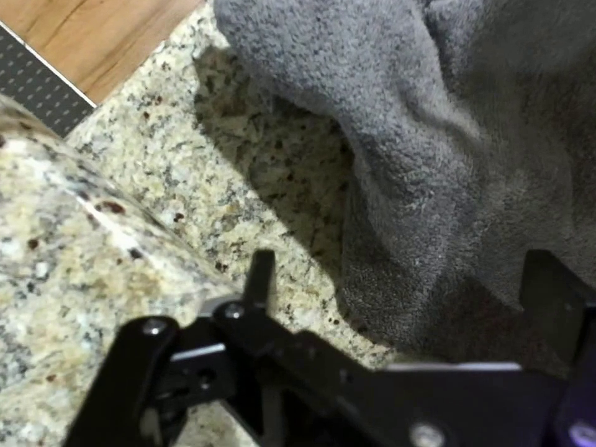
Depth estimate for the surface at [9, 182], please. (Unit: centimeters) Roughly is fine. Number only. 15
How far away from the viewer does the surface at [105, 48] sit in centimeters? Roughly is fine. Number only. 105
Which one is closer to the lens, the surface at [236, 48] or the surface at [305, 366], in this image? surface at [305, 366]
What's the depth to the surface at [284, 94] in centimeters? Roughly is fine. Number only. 22
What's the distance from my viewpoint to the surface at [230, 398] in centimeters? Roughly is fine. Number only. 12
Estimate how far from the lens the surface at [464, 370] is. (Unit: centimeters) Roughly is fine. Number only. 10
